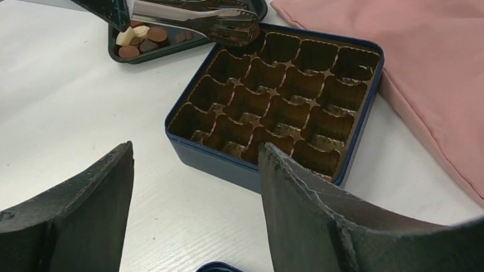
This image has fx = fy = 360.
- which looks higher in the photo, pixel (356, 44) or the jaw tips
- pixel (356, 44)
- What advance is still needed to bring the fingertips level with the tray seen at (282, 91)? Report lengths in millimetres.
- 182mm
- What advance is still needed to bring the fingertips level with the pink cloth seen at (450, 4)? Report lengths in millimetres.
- 266mm
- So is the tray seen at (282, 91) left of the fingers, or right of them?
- right
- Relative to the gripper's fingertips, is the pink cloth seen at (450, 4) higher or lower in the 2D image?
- higher
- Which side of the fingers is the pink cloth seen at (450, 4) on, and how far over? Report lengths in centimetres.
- right 29cm
